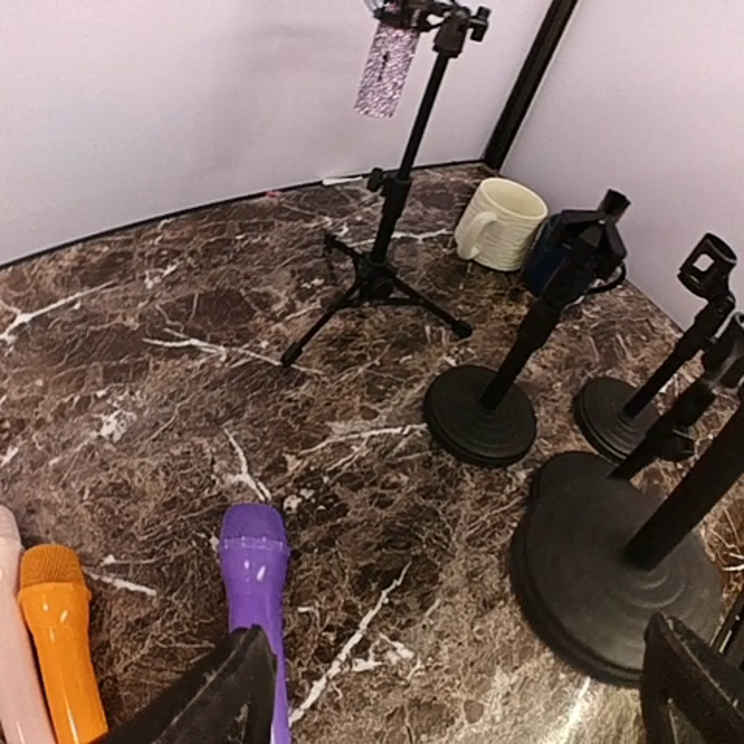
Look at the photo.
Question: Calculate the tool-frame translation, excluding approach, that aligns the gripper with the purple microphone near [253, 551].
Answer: Left 12 centimetres, then down 13 centimetres

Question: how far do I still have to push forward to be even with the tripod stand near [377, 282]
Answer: 44 centimetres

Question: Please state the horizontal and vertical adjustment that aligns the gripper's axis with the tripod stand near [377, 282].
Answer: Left 7 centimetres, then down 4 centimetres

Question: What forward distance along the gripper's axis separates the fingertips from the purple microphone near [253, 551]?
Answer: 17 centimetres

